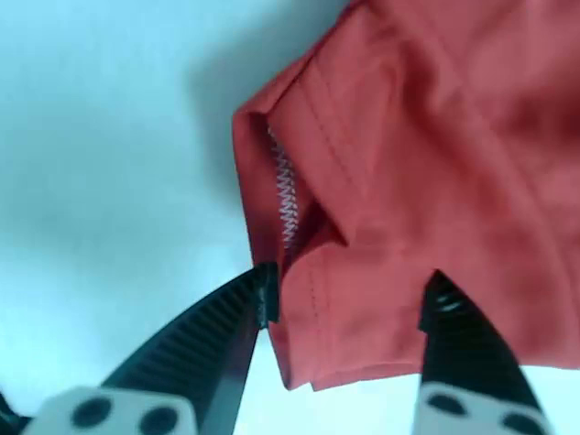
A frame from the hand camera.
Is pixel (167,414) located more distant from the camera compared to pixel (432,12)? Nope
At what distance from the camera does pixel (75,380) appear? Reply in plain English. The image puts pixel (75,380) at a depth of 161 millimetres.
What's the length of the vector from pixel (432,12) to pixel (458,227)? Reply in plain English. The actual distance between pixel (432,12) and pixel (458,227) is close to 66 millimetres.
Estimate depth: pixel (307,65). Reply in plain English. Pixel (307,65) appears at a camera distance of 113 millimetres.
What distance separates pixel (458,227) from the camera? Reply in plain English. The image puts pixel (458,227) at a depth of 135 millimetres.
